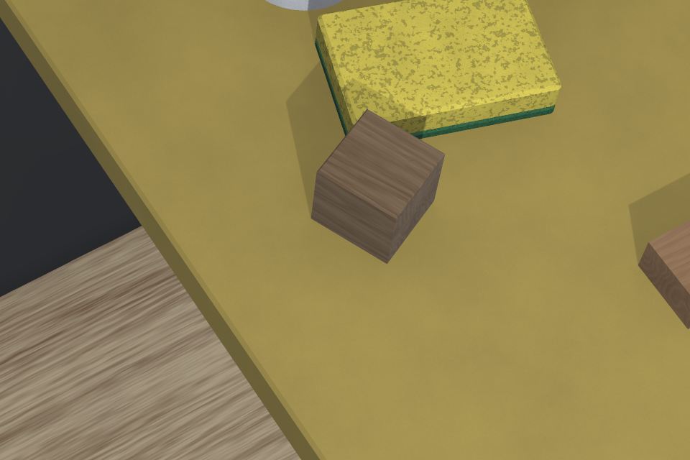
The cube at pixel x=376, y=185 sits 80.7cm from the camera.
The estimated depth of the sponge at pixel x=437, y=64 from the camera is 87.0cm.
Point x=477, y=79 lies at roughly 86.7cm from the camera.
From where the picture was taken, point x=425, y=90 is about 86.1cm away.
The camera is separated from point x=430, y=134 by 87.4cm.
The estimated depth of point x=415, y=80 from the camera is 86.4cm.
